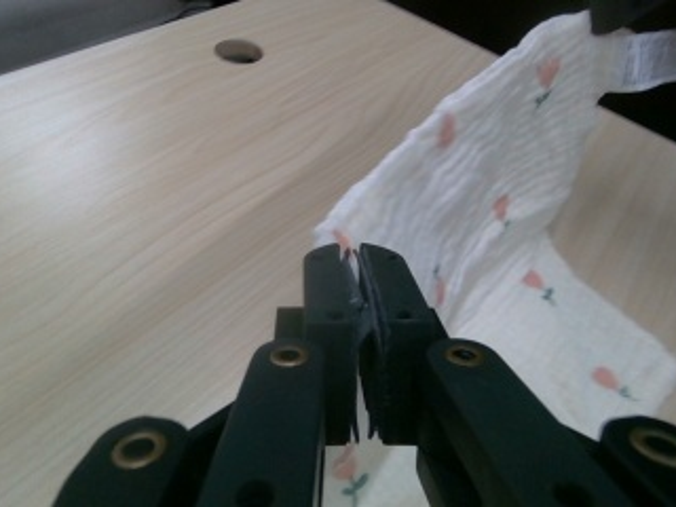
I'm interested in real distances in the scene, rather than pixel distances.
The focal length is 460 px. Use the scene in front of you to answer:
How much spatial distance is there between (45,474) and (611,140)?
0.541 metres

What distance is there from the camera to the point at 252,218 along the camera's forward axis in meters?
0.321

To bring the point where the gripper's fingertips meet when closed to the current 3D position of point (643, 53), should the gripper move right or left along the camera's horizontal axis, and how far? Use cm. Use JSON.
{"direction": "right", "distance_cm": 16.8}

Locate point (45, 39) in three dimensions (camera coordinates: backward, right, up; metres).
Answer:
(-1.433, -0.961, 0.705)

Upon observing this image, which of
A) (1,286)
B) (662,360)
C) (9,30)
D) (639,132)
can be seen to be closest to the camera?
(1,286)

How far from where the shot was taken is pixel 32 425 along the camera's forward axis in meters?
0.211

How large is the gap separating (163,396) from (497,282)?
22.3 cm

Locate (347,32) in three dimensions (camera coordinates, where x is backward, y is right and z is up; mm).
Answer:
(-526, 10, 253)

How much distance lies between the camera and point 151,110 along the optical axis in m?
0.374

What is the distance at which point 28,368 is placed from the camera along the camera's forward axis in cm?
22.7

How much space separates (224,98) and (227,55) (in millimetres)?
77

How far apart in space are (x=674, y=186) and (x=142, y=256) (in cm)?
47.2

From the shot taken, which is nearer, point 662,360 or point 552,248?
point 662,360

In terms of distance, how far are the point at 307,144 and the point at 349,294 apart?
313 mm

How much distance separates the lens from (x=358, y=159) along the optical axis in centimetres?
38.5

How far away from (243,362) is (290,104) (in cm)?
25.7

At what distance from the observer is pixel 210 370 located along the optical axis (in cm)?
24.6

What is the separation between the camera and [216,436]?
65 mm

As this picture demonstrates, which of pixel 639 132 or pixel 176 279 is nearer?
pixel 176 279

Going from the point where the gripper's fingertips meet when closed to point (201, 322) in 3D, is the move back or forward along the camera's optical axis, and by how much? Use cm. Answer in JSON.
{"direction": "forward", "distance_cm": 15.0}

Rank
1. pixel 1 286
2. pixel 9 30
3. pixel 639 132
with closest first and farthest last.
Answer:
pixel 1 286 < pixel 639 132 < pixel 9 30

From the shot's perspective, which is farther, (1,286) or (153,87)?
(153,87)

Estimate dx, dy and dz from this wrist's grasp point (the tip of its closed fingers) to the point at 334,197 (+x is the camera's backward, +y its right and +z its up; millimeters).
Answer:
(-238, -5, 50)

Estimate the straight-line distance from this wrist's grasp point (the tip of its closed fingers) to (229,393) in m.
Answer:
0.155

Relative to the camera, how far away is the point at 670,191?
44.1 centimetres

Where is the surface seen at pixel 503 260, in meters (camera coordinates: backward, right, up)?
(-0.316, 0.111, -0.005)

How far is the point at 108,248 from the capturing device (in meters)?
0.282
